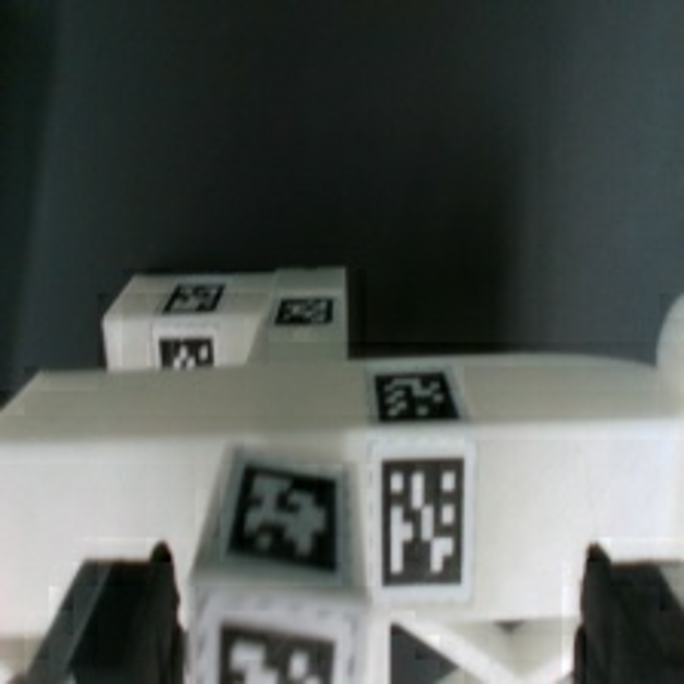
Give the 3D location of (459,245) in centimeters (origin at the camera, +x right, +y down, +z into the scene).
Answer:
(4.8, -2.2, 20.7)

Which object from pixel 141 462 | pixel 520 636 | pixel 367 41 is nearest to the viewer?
pixel 141 462

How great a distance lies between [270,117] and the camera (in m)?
0.197

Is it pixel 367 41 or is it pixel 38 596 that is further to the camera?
pixel 367 41

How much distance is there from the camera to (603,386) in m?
0.127

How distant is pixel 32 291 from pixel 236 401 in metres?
0.138

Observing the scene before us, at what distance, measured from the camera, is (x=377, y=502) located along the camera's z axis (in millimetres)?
116

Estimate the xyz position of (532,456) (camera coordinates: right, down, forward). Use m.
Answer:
(0.045, 0.016, 0.117)

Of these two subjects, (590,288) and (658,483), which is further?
(590,288)

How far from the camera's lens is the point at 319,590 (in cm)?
8.1

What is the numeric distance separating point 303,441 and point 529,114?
137 millimetres

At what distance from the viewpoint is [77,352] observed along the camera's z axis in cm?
21.3

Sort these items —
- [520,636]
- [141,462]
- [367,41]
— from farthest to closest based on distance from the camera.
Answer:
[367,41]
[520,636]
[141,462]

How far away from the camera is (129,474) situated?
11.4cm

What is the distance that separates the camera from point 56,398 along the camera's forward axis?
0.127 metres

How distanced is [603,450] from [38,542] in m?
0.137

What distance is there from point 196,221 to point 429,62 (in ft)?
0.338

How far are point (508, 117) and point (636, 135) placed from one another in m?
0.054

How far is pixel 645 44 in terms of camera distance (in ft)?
0.640

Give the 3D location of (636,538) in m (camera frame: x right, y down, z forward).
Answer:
(0.072, 0.028, 0.121)

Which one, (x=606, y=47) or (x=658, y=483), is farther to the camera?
(x=606, y=47)

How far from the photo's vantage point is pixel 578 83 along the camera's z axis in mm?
197

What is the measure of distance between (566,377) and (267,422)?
0.080 m
